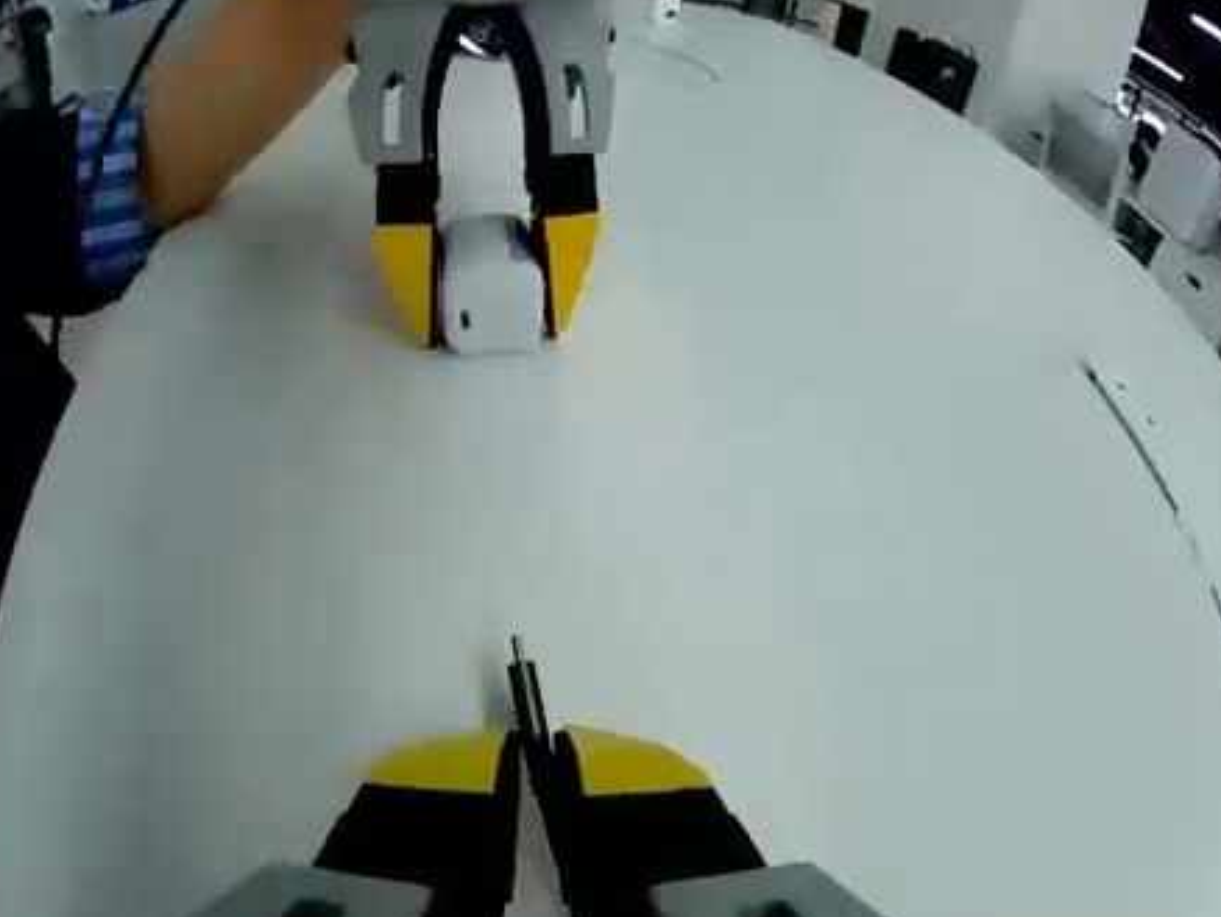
How wide is the adapter at pixel column 492, row 277, so I know how far to open the claw?
A: 19 millimetres
B: 37 millimetres
C: 10 millimetres
-> B
The plug at pixel column 519, row 689 — depth?
A: 130 millimetres
B: 262 millimetres
-> A
Distance between the plug at pixel column 519, row 689 and the adapter at pixel column 492, row 277 please
A: 138 millimetres
B: 422 millimetres
C: 200 millimetres
D: 291 millimetres
-> A
